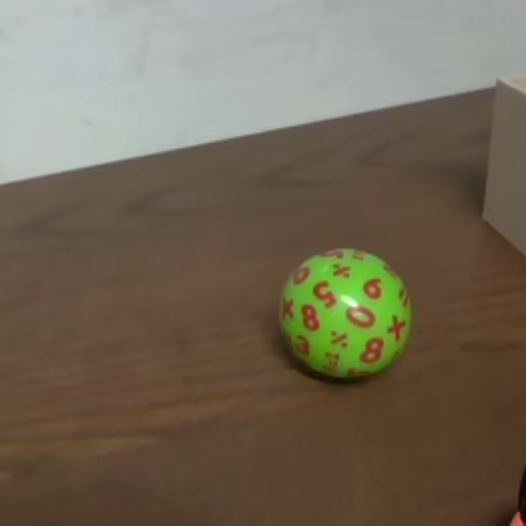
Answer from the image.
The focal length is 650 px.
* **the green ball near (346, 300) width across:** 2.5in
* **the green ball near (346, 300) depth:** 12.2in
